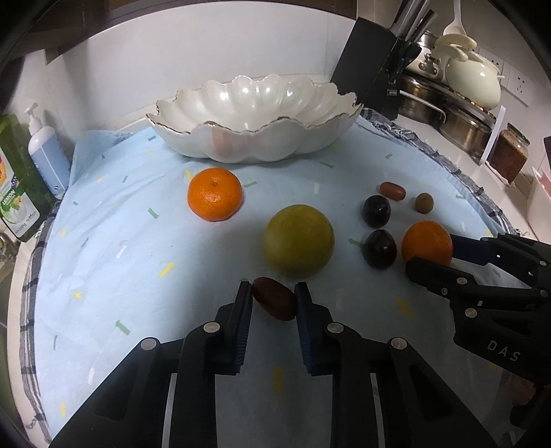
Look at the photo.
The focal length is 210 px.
Operator: If I'm looking through this camera, how far away is the spot at pixel (x=429, y=260)? Give it in inches. A rough figure will do.
Robot: 5
Operator: I'd like the distance from the camera to the spot at pixel (x=425, y=310). Give it in inches. A rough figure will do.
Robot: 5
Operator: Which is the closer of the two, the spot at pixel (x=214, y=342) or the spot at pixel (x=130, y=169)?
Robot: spot at pixel (x=214, y=342)
Operator: What's the straight distance from the spot at pixel (x=425, y=310) over to the spot at pixel (x=214, y=342)? Give it in inches. A rough figure will do.
Robot: 6
Operator: The spot at pixel (x=225, y=274) or the spot at pixel (x=132, y=155), which one's closer?
Robot: spot at pixel (x=225, y=274)
Operator: What is the depth value of the spot at pixel (x=175, y=309)? Give it in inches. A rough figure will do.
Robot: 5
